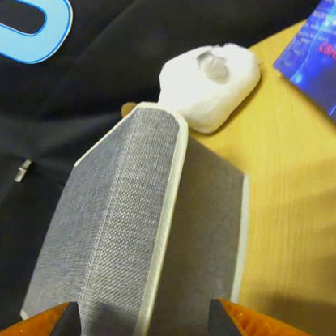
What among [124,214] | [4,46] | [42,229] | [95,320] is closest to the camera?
[95,320]

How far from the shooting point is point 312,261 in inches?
8.53

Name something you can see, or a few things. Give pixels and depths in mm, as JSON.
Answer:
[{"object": "grey fabric storage box", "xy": [138, 238], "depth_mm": 178}, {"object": "white fluffy shoe", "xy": [209, 86], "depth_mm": 380}]

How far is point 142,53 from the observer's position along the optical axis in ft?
2.116

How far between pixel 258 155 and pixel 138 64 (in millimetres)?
483

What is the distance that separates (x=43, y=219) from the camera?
3.090 ft

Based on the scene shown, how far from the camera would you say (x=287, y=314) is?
7.69 inches

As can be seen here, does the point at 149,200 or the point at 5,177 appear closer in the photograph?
the point at 149,200

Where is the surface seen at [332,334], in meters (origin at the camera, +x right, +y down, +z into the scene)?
(0.145, 0.151, 0.147)

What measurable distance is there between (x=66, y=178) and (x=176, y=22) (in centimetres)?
81.6

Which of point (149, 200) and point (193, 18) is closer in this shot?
point (149, 200)

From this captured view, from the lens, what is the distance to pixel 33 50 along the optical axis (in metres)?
0.638

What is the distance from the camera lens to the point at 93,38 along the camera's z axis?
608 mm

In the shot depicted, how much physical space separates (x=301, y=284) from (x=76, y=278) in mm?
205

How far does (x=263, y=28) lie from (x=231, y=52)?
0.866 ft

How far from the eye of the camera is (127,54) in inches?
25.78

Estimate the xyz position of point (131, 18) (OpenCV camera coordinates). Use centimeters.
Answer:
(-7.7, -42.5, 55.2)

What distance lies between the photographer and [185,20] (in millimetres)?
543
